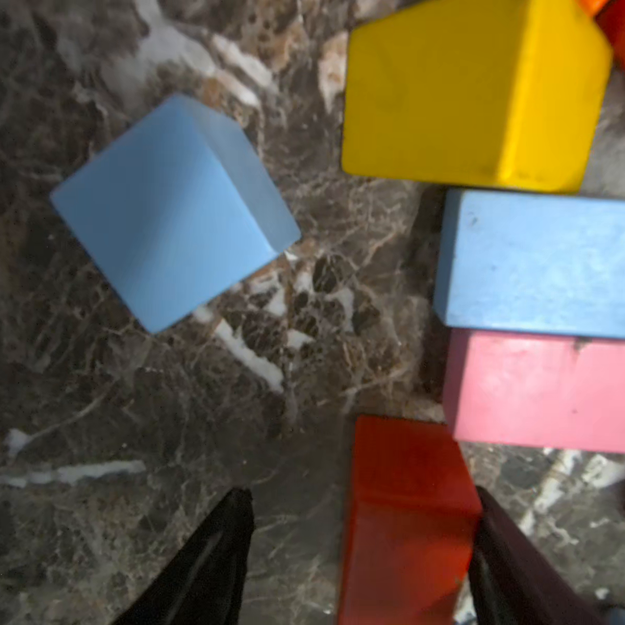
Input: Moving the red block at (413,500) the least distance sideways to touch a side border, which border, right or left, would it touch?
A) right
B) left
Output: A
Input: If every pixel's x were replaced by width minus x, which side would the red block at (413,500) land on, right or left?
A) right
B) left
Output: B
